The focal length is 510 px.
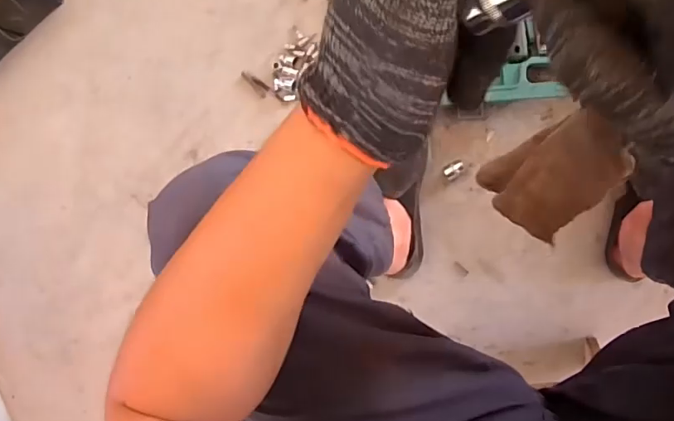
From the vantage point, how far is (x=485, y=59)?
212 mm

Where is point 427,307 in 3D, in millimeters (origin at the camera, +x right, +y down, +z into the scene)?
(142, 156, 795)

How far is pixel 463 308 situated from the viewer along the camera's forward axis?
2.554 ft

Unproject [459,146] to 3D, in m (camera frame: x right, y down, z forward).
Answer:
(0.185, -0.097, 0.754)

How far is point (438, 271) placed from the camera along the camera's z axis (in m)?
0.786

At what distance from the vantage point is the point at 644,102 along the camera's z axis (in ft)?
0.495

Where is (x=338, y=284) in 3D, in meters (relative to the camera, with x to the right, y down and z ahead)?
(0.001, 0.059, 0.402)

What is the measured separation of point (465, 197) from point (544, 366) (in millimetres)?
299

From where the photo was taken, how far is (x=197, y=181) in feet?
1.206

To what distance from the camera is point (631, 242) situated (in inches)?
23.80

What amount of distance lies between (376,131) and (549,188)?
237 millimetres

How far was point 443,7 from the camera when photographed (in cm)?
17.4

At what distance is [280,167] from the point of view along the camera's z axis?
0.235 m

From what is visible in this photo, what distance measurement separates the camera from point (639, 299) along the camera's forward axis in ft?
2.266
